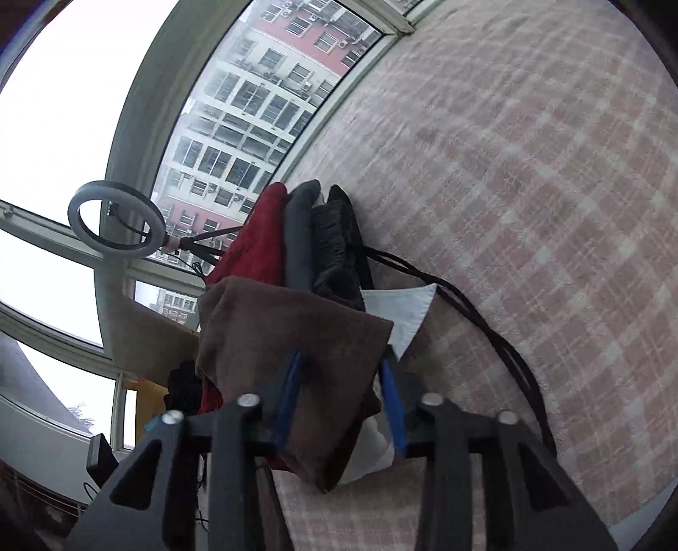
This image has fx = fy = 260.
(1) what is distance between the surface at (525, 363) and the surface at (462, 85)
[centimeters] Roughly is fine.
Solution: roughly 29 cm
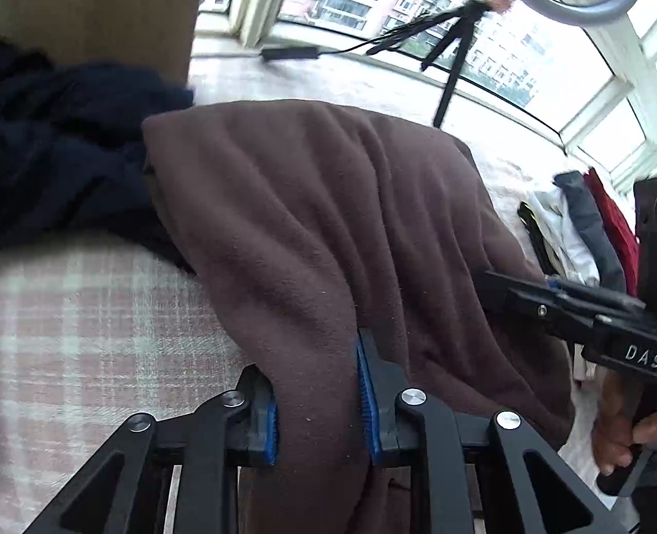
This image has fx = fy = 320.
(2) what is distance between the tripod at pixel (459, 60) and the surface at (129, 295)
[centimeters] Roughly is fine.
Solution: roughly 42 cm
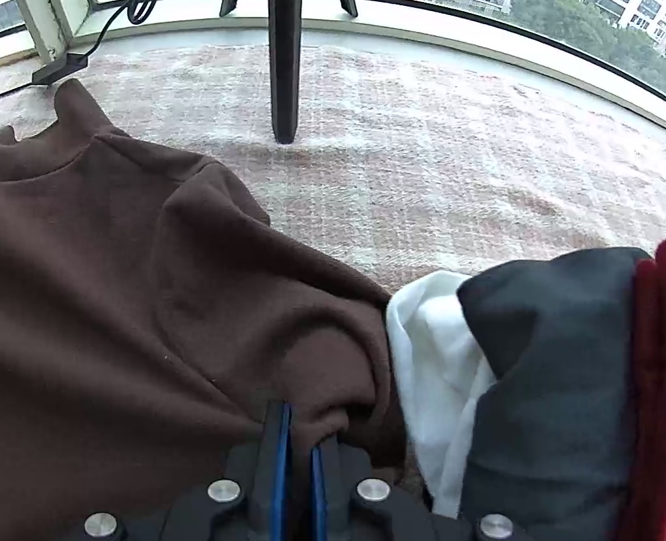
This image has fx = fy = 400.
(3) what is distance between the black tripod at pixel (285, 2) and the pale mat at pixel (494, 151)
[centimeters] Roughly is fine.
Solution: roughly 20 cm
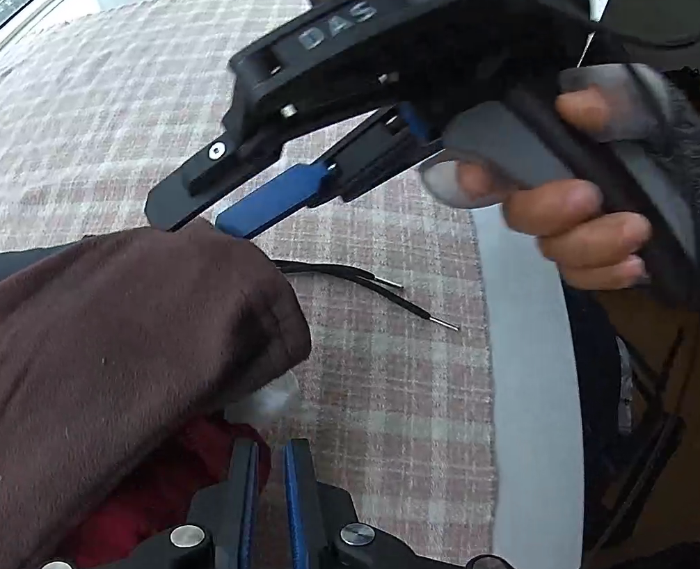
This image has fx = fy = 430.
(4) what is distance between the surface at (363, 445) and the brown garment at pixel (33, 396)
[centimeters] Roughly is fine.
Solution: roughly 16 cm
